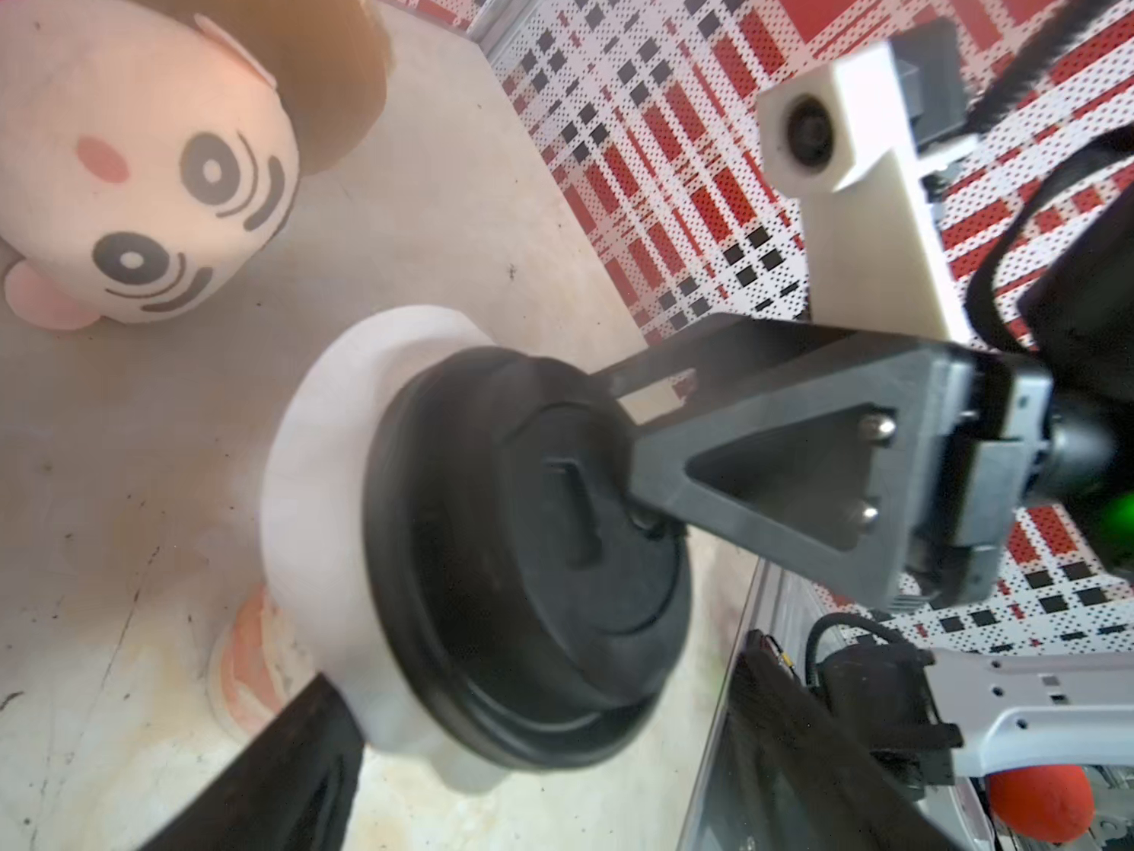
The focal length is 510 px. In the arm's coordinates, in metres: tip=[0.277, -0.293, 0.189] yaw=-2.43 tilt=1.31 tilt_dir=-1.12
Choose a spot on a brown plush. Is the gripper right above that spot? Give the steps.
Brown plush: at (314, 34)
Where the gripper would land: (218, 779)
Offset right in the picture ~ -0.103 m (as if seen from straight overhead; perspective puts the point's pixel right of the landing spot)
Offset up in the picture ~ 0.284 m
Picture right, in the arm's axes = (cos(yaw), sin(yaw)) = (cos(-2.43), sin(-2.43)) = (-0.757, -0.653)
Picture up, in the arm's axes = (-sin(yaw), cos(yaw)) = (0.653, -0.757)
Move = offset right * picture right + offset up * picture up = -0.103 * (-0.757, -0.653) + 0.284 * (0.653, -0.757) = (0.263, -0.148) m
Goal = tip + move = (0.277, -0.293) + (0.263, -0.148) = (0.540, -0.441) m
Distance to move = sqrt(0.263**2 + (-0.148)**2) = 0.302 m
Lined up (within 0.02 m)? 0.302 >= 0.02, so no
